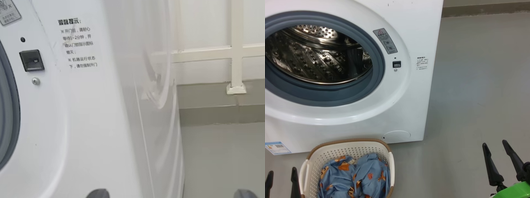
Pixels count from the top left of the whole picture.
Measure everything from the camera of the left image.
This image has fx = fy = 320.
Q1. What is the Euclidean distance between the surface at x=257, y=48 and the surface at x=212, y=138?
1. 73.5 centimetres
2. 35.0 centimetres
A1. 2

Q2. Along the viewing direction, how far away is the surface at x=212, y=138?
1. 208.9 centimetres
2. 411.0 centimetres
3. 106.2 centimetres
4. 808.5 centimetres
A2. 3

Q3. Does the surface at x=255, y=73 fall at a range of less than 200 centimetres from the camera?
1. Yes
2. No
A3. 1

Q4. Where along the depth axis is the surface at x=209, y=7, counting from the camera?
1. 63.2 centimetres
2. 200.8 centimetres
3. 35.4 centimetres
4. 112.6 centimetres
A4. 4

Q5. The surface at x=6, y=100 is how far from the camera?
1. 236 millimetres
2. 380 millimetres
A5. 2

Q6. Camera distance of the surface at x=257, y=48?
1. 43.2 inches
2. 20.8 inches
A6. 1

